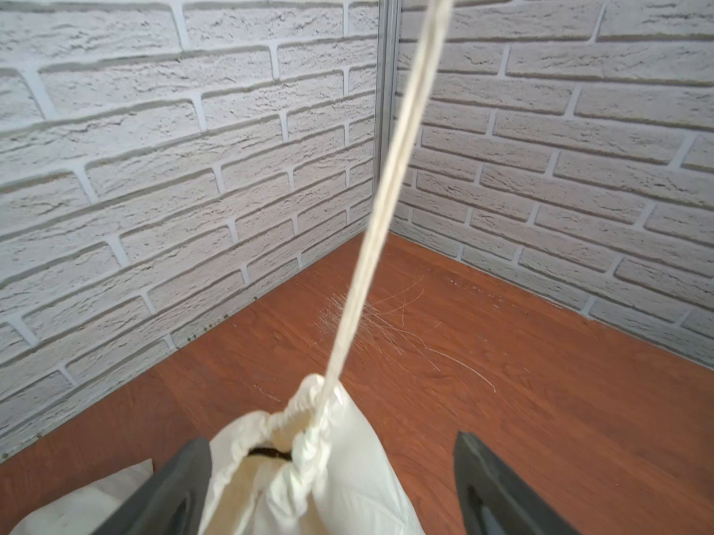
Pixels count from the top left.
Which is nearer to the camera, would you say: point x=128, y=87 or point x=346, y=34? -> point x=128, y=87
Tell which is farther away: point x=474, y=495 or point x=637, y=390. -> point x=637, y=390
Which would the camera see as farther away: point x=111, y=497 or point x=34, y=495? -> point x=34, y=495
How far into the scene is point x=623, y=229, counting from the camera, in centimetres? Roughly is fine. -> 53 cm
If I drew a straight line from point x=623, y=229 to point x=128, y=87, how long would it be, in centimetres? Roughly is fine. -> 76 cm
